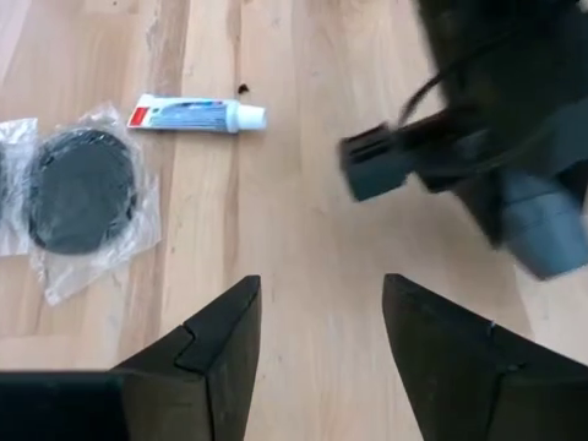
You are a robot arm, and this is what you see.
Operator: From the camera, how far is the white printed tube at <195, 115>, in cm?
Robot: 28.9 centimetres.
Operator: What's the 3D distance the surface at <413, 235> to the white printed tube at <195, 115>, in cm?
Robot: 17.8 centimetres.
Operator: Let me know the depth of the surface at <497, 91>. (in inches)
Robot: 6.4 inches.
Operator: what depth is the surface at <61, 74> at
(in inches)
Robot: 12.4 inches.
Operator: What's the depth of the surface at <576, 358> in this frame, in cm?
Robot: 24.8 centimetres.
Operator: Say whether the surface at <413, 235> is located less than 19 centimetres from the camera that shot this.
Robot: No.
